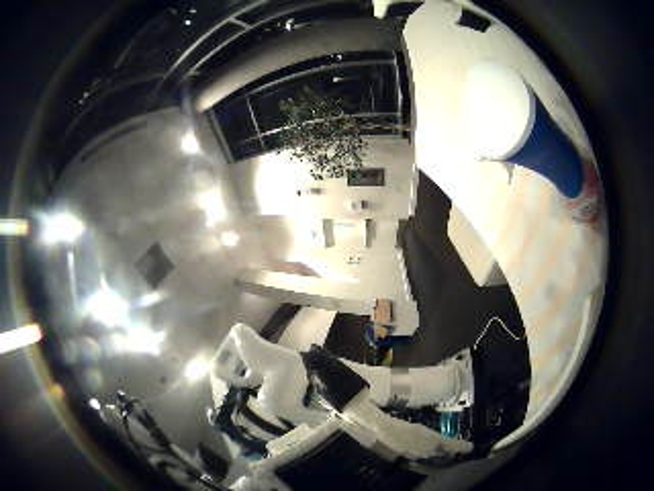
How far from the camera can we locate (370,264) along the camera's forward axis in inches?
121.10

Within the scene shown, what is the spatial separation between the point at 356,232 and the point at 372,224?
0.344 meters

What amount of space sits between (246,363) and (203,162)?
127.80 inches

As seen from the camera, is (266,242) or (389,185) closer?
(389,185)

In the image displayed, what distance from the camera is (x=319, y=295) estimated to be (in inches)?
101.21

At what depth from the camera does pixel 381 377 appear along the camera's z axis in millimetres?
243

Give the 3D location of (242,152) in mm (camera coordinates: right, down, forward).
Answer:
(-1749, -1828, 2635)

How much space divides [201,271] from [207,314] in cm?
78.8

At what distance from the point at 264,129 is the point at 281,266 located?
3022 mm

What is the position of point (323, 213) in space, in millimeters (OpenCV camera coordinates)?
(-70, -494, 2690)

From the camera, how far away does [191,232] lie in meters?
2.014

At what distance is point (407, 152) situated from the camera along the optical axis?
73.92 inches

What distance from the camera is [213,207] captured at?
7.895 feet

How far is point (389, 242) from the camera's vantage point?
2910 millimetres

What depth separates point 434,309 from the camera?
1.493 m

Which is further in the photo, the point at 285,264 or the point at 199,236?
the point at 285,264

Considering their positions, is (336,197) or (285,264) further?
(285,264)

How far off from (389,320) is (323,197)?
7.134ft

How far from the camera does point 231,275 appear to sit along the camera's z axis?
275.7cm

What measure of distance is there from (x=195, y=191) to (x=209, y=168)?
0.533 metres

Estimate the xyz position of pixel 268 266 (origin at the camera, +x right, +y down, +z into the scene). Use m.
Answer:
(-1.531, 0.645, 3.845)
